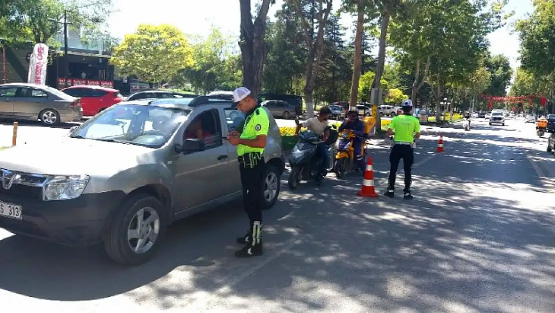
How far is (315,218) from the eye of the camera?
7.09 m

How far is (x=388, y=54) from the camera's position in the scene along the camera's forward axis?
144ft

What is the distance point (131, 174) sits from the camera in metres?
4.70

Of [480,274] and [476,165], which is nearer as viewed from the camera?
[480,274]

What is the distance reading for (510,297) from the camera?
4340 mm

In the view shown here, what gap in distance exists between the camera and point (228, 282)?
14.8 feet

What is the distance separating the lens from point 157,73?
52844 mm

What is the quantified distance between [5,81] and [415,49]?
33.1 meters

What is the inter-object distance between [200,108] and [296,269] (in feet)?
7.90

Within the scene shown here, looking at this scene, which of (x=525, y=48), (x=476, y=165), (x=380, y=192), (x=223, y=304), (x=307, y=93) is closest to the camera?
(x=223, y=304)

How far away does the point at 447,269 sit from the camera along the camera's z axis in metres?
5.04

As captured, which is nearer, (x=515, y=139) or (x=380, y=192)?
(x=380, y=192)

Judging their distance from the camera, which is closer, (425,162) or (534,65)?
(425,162)

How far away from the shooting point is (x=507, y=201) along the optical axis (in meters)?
8.94

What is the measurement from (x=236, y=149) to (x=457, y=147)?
17178mm

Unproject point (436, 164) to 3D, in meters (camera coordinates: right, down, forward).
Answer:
(4.85, 0.24, 14.55)

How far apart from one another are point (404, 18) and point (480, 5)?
898 inches

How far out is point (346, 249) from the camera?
5.64 metres

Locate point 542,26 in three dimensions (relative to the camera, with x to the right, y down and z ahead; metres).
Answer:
(17.90, -8.74, 32.25)

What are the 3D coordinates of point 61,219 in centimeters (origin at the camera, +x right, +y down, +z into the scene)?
(-193, 56, 428)

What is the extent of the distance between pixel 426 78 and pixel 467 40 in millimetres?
14136

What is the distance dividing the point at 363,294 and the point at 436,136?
2590 centimetres

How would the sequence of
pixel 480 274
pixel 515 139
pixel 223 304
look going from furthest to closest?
pixel 515 139, pixel 480 274, pixel 223 304
